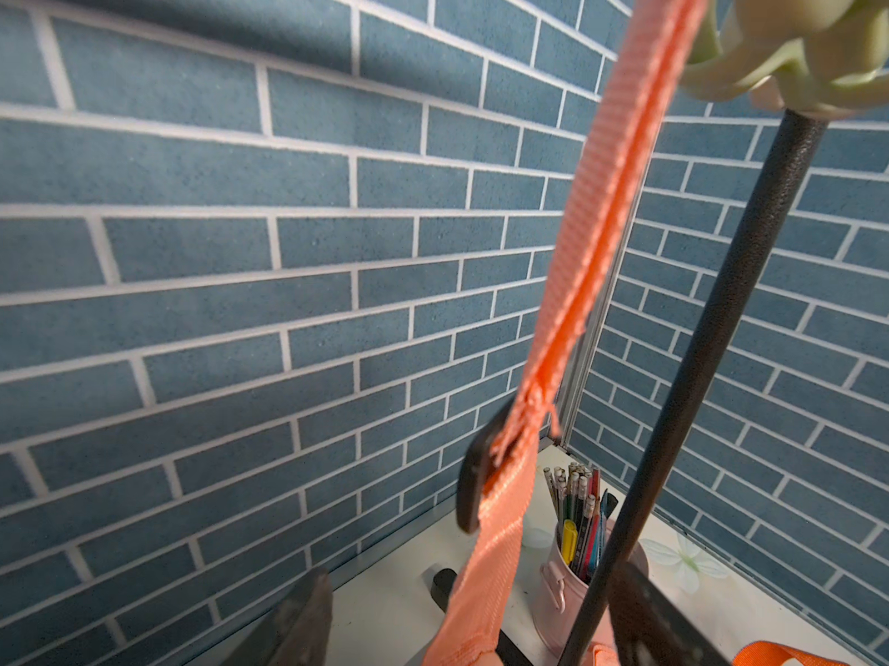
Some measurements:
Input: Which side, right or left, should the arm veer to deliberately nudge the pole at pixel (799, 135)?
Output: right
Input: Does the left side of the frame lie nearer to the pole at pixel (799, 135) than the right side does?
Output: no
